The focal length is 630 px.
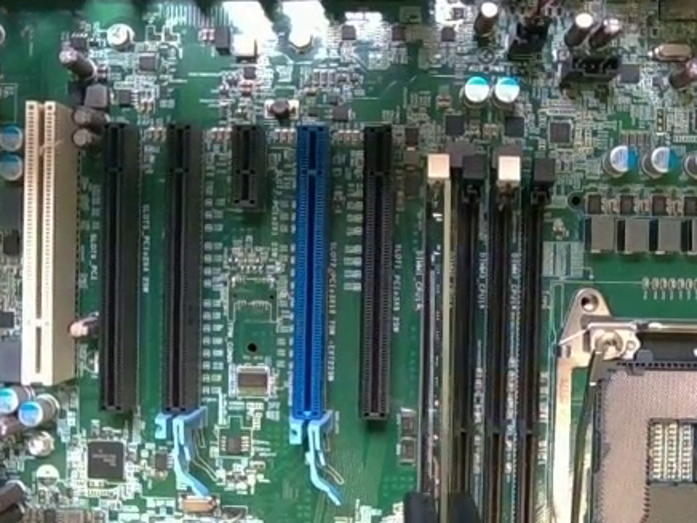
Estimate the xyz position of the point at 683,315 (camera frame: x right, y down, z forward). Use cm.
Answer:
(10.7, 1.7, 19.3)

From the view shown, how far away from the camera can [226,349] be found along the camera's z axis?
0.205 metres

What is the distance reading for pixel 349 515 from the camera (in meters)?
0.201

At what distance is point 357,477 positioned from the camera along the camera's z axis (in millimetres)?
201

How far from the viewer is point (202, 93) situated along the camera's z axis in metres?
0.207

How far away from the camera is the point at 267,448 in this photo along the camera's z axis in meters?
0.204

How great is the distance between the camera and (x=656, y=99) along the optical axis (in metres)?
0.195

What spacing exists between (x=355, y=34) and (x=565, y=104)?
0.071m

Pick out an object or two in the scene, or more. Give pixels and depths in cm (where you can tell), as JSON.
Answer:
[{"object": "ram", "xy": [443, 351]}, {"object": "bare CPU socket", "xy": [675, 447], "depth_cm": 19.1}]

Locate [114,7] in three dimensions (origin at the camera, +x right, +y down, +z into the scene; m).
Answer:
(-0.075, -0.082, 0.209)

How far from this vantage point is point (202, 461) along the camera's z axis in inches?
8.08

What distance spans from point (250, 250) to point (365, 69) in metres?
0.069

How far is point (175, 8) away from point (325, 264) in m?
0.096

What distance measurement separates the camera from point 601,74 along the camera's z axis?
192 mm

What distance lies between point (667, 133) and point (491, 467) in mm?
120
